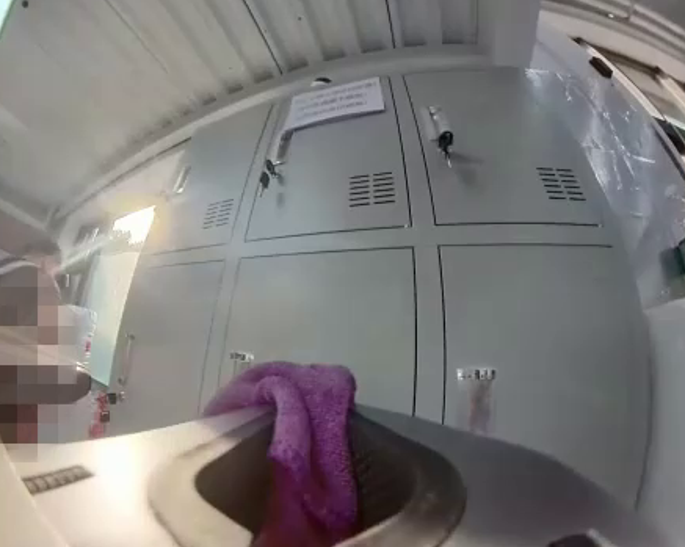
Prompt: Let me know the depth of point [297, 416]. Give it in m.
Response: approx. 0.077 m

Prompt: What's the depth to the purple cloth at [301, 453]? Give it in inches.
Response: approx. 2.6 in

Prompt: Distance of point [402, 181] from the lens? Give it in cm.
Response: approx. 34.2 cm

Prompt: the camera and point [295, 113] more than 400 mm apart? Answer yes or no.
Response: yes

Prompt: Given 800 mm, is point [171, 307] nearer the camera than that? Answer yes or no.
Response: yes

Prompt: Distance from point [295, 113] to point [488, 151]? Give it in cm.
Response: approx. 40.5 cm

